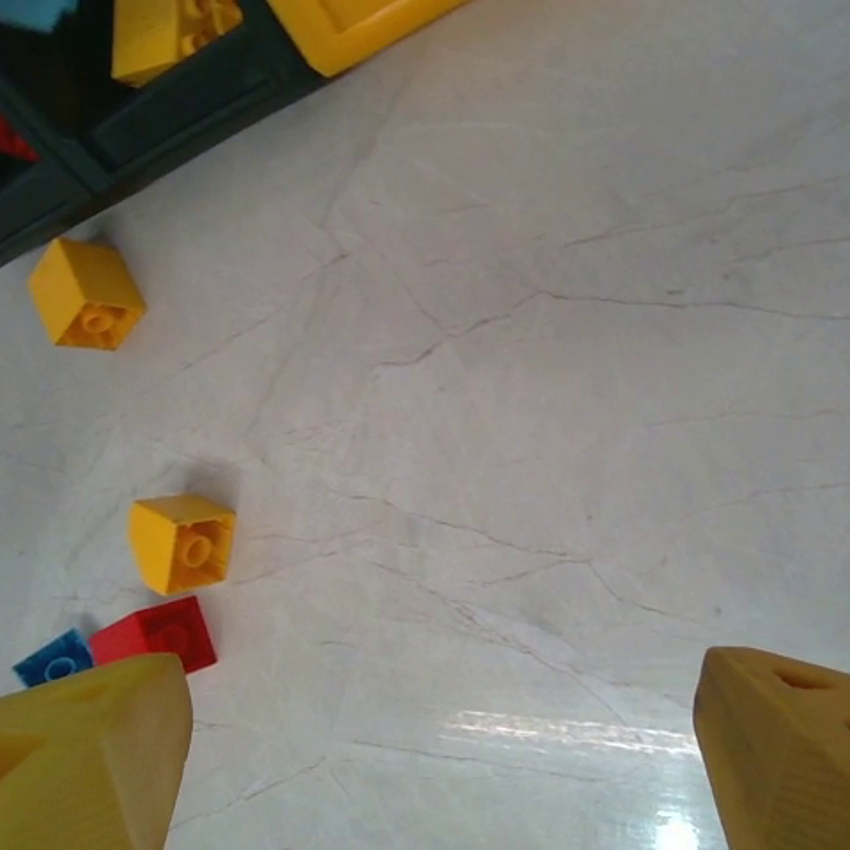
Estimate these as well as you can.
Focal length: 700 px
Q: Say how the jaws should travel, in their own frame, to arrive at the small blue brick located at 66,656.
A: 18.2 centimetres left; 18.0 centimetres down; 18.7 centimetres forward.
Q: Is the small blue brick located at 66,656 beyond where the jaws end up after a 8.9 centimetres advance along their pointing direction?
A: Yep.
